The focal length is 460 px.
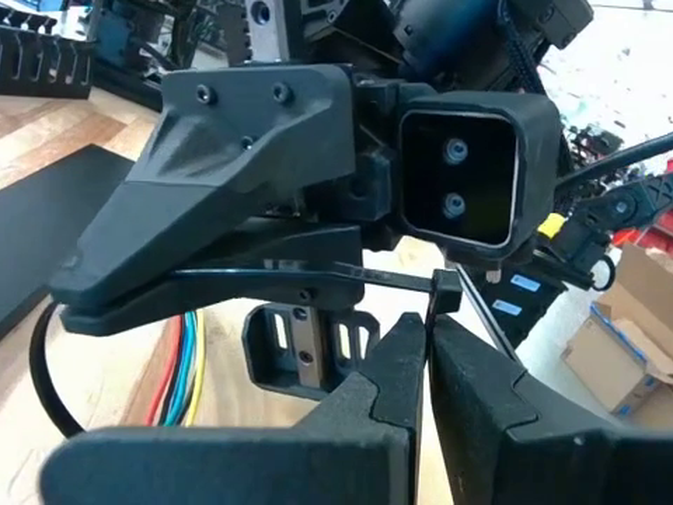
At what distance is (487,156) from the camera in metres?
0.136

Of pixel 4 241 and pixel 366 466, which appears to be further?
pixel 4 241

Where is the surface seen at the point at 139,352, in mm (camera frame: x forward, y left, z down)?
(201, 83, 43)

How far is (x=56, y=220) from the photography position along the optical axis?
0.789ft

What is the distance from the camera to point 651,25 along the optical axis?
4.015m

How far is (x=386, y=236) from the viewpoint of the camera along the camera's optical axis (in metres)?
0.164

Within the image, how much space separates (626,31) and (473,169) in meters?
5.321

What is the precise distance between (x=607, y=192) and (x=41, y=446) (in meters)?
0.617

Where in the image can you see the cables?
[187, 364]

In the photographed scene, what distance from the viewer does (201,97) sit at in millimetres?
133

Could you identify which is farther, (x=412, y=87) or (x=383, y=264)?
(x=383, y=264)

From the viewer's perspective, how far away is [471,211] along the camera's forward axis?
0.482 ft

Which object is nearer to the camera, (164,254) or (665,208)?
(164,254)

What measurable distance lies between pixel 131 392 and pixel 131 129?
277mm

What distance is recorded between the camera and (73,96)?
15.50 inches

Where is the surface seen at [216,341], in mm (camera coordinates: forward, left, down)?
(226, 57, 43)

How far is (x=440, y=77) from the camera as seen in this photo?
201 millimetres

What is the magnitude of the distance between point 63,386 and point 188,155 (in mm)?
108
